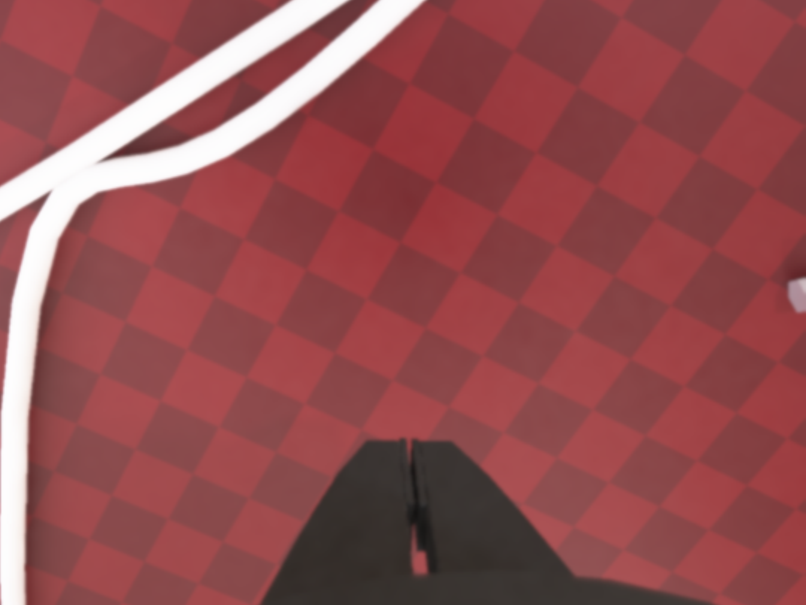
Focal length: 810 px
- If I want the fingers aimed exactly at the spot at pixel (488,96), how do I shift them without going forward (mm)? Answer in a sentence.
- The lateral and vertical move bringing the gripper in line with the spot at pixel (488,96) is 16 mm right and 53 mm up.
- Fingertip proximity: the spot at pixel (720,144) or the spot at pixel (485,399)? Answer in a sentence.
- In the comparison of the spot at pixel (720,144) and the spot at pixel (485,399), the gripper's nearest is the spot at pixel (485,399).
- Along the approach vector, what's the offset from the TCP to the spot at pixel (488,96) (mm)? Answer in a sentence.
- Depth-wise, along the approach, the spot at pixel (488,96) lies in front of the fingers by 40 mm.
